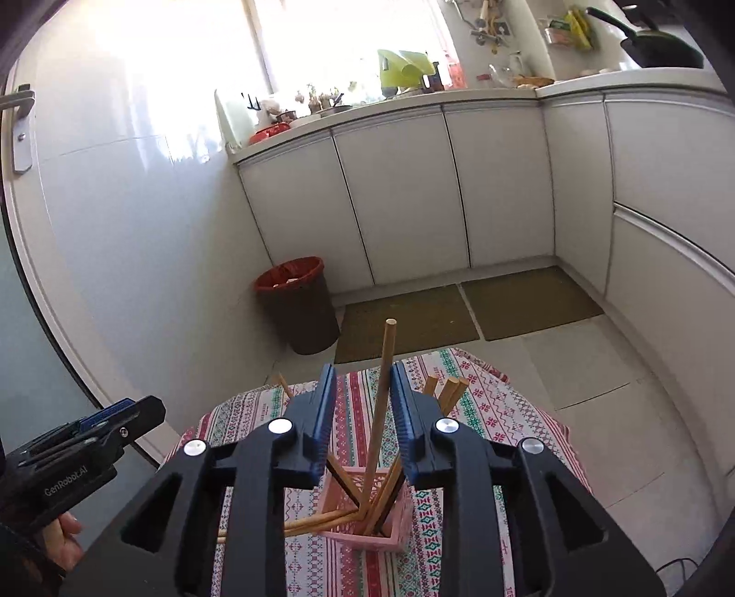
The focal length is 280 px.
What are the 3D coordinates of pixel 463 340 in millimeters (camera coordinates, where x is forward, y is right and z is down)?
(874, 329, 122)

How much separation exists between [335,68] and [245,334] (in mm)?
1485

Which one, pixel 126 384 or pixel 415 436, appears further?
pixel 126 384

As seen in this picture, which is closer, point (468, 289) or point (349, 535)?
point (349, 535)

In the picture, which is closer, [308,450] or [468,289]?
[308,450]

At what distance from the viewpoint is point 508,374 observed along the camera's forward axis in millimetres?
700

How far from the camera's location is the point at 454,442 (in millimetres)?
71

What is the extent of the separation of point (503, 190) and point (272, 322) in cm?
102.4

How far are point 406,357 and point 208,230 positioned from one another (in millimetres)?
743

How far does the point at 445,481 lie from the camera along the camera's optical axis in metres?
0.07

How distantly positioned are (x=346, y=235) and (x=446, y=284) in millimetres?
467

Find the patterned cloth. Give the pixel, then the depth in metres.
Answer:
(496, 413), 0.349 metres

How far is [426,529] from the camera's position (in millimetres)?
238

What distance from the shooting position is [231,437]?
0.43 m

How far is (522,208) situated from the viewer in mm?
933

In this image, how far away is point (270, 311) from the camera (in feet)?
3.19

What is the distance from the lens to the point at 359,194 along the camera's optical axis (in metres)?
0.98

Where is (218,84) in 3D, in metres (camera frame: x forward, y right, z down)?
(0.792, -0.595, -0.904)

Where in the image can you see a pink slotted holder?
(368, 533)
